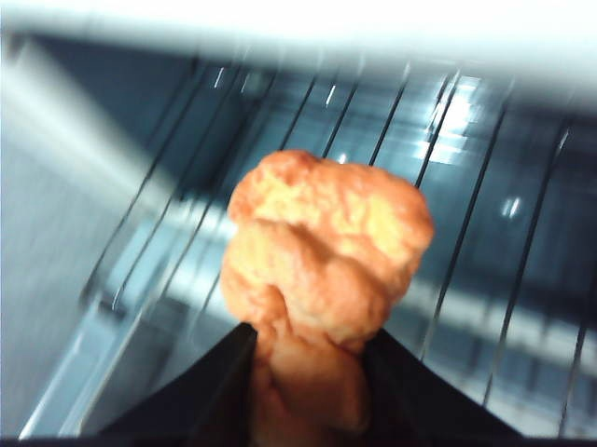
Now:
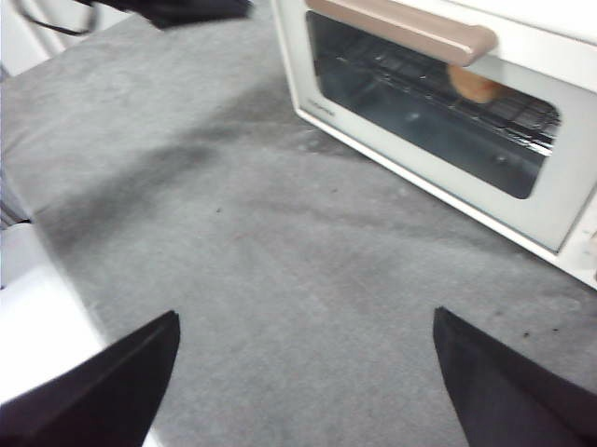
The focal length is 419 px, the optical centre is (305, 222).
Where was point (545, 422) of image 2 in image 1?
on the gripper
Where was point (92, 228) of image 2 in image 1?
out of view
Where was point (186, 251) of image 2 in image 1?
out of view
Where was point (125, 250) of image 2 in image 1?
out of view
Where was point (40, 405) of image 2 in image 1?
on the gripper
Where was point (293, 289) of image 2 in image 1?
out of view
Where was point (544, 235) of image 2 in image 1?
out of view
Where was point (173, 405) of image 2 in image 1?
out of view
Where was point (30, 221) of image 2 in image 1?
out of view
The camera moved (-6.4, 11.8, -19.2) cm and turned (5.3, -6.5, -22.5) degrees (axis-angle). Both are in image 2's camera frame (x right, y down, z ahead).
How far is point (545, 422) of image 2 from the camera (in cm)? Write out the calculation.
In image 1: it moves with the camera, so can't triangulate
Estimated depth ~ 7.3 cm
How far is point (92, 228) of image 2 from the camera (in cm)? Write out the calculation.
In image 1: out of view, so can't triangulate
Estimated depth ~ 45.9 cm
